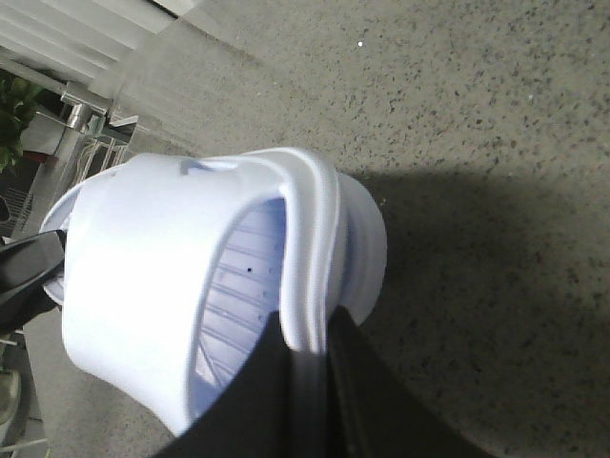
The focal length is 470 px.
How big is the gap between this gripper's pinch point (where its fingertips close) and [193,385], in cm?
3.8

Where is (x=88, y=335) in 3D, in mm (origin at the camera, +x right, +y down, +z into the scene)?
(-76, 40, 162)

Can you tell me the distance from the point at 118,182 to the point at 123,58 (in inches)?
41.33

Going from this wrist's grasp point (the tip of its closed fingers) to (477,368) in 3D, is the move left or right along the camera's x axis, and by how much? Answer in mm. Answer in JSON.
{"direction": "right", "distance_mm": 64}

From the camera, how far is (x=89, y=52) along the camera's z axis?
3.740 feet

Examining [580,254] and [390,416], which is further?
[580,254]

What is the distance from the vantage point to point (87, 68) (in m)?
1.263

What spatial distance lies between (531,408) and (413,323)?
6.0cm

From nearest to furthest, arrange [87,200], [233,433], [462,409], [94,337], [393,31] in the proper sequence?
[233,433] → [94,337] → [462,409] → [87,200] → [393,31]

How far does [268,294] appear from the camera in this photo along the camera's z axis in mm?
153

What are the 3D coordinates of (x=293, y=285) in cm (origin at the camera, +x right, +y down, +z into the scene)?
(-0.3, 1.4, 9.9)

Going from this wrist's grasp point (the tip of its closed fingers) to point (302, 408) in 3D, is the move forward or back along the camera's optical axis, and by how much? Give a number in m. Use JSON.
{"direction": "back", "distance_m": 0.031}

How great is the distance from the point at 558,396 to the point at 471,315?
4.3 cm

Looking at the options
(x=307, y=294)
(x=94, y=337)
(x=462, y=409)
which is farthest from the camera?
(x=462, y=409)

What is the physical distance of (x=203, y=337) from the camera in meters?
0.156

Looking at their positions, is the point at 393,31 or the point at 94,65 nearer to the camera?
the point at 393,31

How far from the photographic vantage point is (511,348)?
173 millimetres

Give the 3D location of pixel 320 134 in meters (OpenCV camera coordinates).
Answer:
(0.008, -0.059, 0.325)

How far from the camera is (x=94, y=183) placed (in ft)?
0.723

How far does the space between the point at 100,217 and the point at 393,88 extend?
185mm

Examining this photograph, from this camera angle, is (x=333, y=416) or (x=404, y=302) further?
(x=404, y=302)

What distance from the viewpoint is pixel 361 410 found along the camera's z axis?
0.071 metres

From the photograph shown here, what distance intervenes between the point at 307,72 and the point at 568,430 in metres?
0.299

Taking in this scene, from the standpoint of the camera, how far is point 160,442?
354mm

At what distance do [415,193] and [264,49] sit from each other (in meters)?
0.286

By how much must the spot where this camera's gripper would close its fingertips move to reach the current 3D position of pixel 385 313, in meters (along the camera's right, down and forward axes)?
(0.036, 0.013, 0.107)

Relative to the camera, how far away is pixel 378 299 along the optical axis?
0.231m
